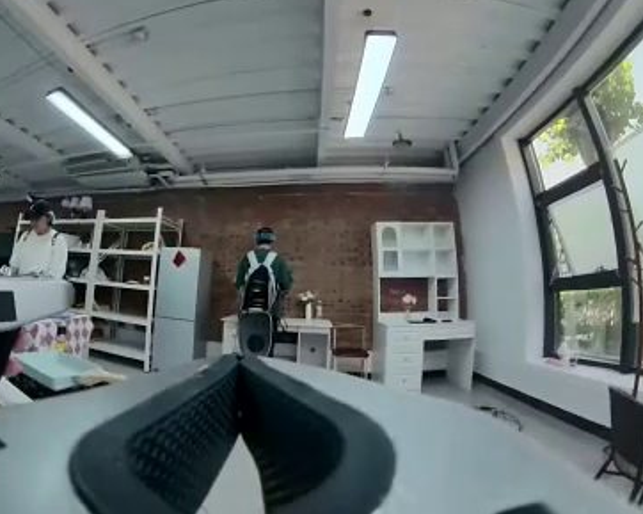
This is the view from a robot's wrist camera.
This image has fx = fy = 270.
How much further from the camera does the spot at column 448, row 144 appear to be than the spot at column 112, row 16? No need to be exact.
2.3m
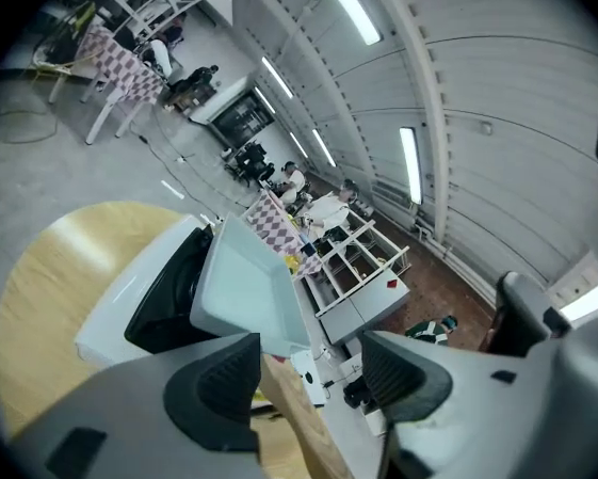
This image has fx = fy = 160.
How much further from the camera does the spot at column 350, row 257 appear to be than the spot at column 421, row 303? No need to be exact.
1.3m
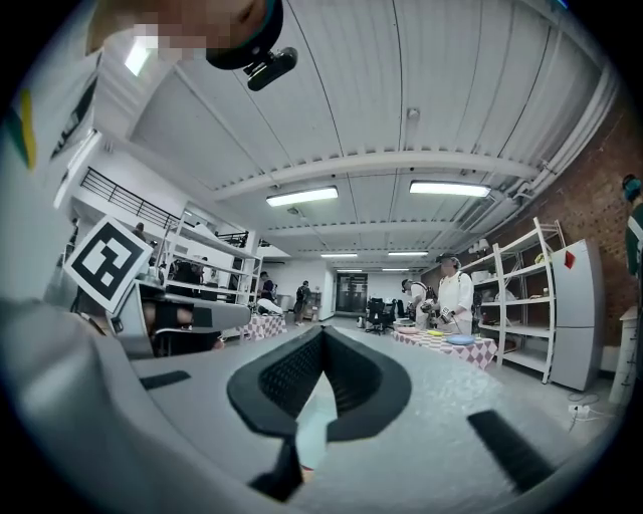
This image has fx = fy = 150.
How much further from the camera does the spot at column 431, row 278 appear to be than the spot at column 309, row 116? No need to be exact.
3.8m
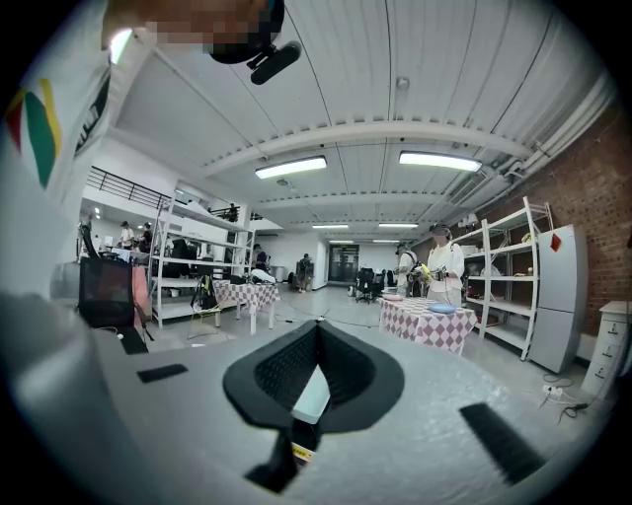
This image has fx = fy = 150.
How much further from the camera does the spot at column 320, row 211 appear to be than the spot at column 388, row 119? No need to be exact.
3.3m
